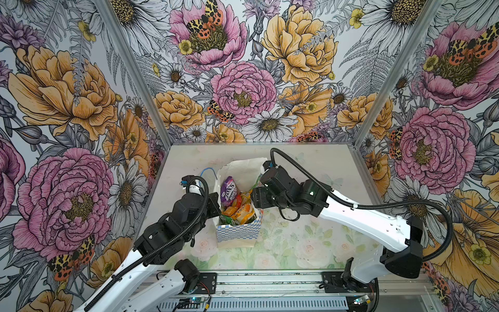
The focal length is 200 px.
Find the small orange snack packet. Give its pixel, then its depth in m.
(230, 211), 0.805 m
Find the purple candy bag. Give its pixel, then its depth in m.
(229, 192), 0.881 m
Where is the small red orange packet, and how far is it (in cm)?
(239, 201), 83.2 cm
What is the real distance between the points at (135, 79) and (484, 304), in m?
1.503
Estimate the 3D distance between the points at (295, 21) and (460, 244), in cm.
99.5
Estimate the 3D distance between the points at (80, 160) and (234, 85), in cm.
67.9
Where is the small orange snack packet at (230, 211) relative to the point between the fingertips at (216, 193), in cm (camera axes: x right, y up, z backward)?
3.2, -9.2, -11.7
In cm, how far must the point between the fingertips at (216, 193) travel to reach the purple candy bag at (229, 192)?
19.6
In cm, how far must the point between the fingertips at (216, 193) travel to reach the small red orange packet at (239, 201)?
16.8
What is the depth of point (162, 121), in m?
1.111
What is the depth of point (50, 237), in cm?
54.0
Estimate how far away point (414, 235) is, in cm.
43.8
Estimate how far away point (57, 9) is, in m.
0.557
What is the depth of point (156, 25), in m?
0.780
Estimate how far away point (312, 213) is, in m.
0.491
